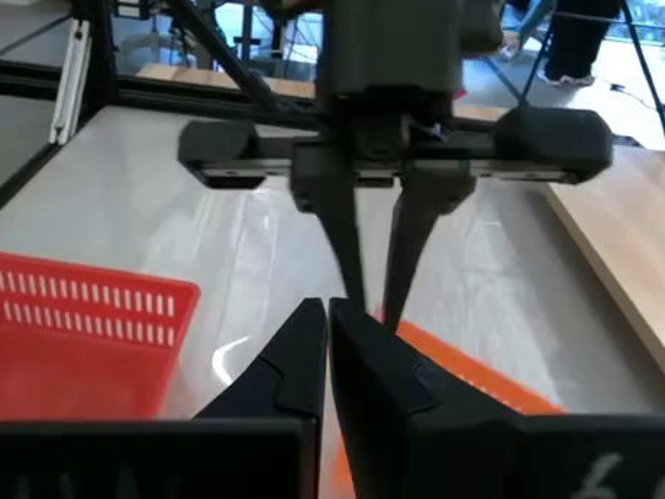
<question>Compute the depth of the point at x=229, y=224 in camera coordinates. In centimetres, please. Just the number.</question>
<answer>43.5</answer>
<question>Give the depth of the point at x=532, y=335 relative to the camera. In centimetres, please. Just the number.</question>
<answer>38.1</answer>
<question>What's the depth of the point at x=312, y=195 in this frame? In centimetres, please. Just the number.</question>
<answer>20.1</answer>
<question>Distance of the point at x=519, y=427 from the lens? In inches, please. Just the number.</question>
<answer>1.5</answer>
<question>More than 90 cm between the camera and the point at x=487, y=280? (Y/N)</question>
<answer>N</answer>
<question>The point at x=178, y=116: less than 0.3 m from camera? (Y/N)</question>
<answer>N</answer>
